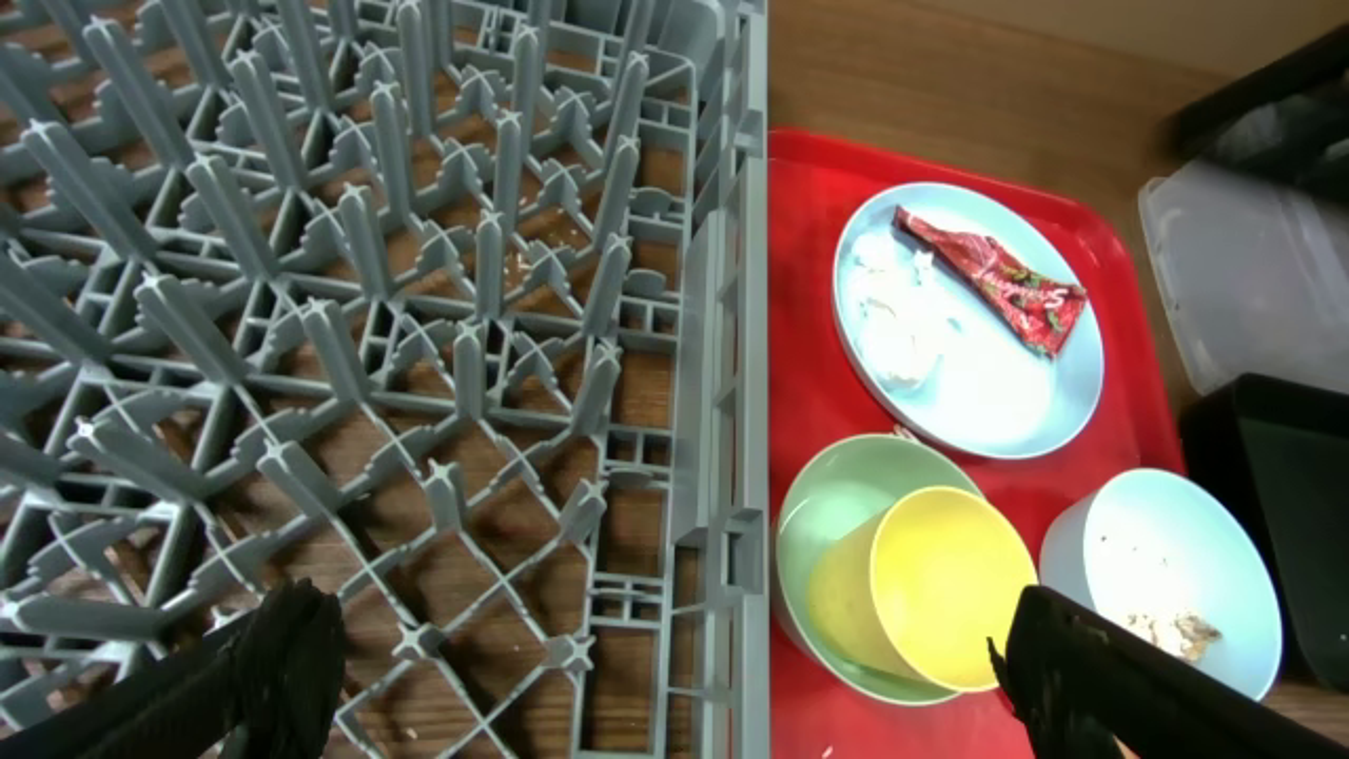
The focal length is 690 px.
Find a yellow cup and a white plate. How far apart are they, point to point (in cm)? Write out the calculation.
Yellow cup: pixel (920, 578), depth ≈ 32.1 cm
White plate: pixel (1004, 401), depth ≈ 41.1 cm
Gap in the image plane ≈ 11.6 cm
Depth gap = 41.1 - 32.1 = 9.0 cm
Total distance = √(gap in the image plane² + depth gap²) = √(11.6² + 9.0²) = 14.7 cm
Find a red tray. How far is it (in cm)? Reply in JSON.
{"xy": [827, 171], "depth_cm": 45.2}
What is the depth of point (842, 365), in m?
0.40
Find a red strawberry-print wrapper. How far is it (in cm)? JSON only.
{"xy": [1038, 304], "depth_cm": 43.4}
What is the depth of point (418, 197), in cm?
35.1
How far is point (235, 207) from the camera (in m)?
0.27
